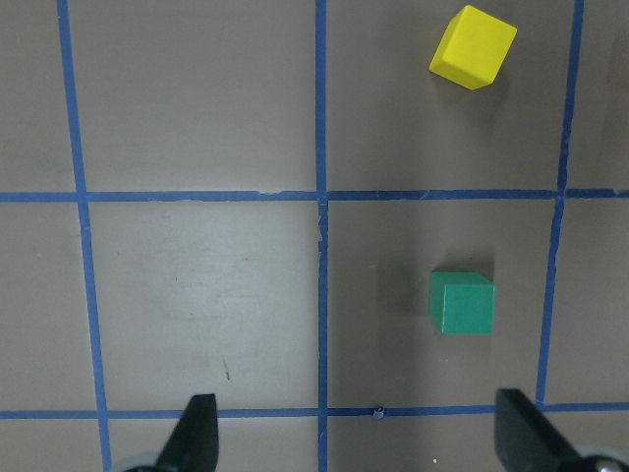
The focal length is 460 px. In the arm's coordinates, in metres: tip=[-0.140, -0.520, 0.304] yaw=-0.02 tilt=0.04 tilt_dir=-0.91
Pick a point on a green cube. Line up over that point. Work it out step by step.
Green cube: pixel (462, 295)
Going straight down, the gripper lands at: (324, 251)
Gap right in the picture ≈ 0.127 m
Gap up in the picture ≈ -0.037 m
Picture right, in the arm's axes = (cos(yaw), sin(yaw)) = (cos(-0.02), sin(-0.02)) = (1.000, -0.020)
Picture up, in the arm's axes = (-sin(yaw), cos(yaw)) = (0.020, 1.000)
Move = gap right × picture right + gap up × picture up = 0.127 × (1.000, -0.020) + (-0.037) × (0.020, 1.000) = (0.126, -0.040) m
Goal = tip + move = (-0.140, -0.520) + (0.126, -0.040) = (-0.014, -0.560) m
Distance to move = √(0.126² + (-0.040)²) = 0.132 m
Lined up already (within 0.02 m)? 0.132 ≥ 0.02, so no
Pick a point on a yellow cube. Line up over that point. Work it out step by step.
Yellow cube: pixel (470, 54)
Going straight down, the gripper lands at: (324, 251)
Gap right in the picture ≈ 0.126 m
Gap up in the picture ≈ 0.176 m
Picture right, in the arm's axes = (cos(yaw), sin(yaw)) = (cos(-0.02), sin(-0.02)) = (1.000, -0.020)
Picture up, in the arm's axes = (-sin(yaw), cos(yaw)) = (0.020, 1.000)
Move = gap right × picture right + gap up × picture up = 0.126 × (1.000, -0.020) + 0.176 × (0.020, 1.000) = (0.130, 0.173) m
Goal = tip + move = (-0.140, -0.520) + (0.130, 0.173) = (-0.010, -0.347) m
Distance to move = √(0.130² + 0.173²) = 0.216 m
Lined up already (within 0.02 m)? 0.216 ≥ 0.02, so no
